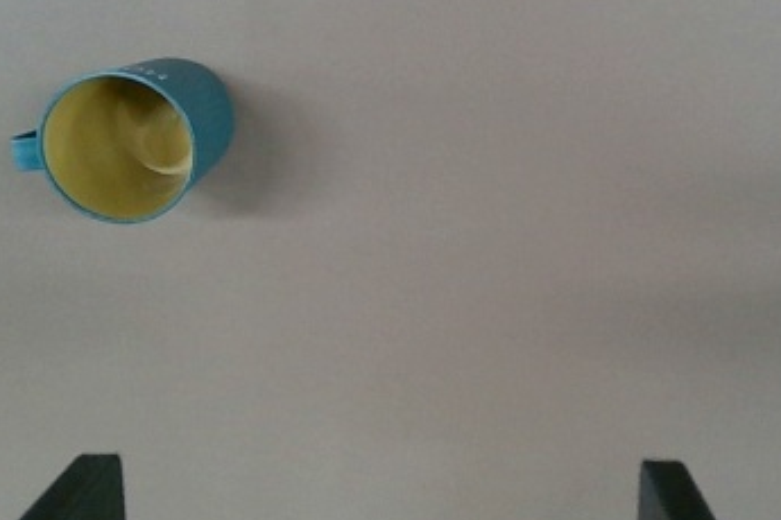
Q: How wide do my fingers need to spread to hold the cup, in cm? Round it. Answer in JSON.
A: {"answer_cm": 11}
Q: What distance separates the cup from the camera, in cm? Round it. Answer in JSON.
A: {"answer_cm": 55}
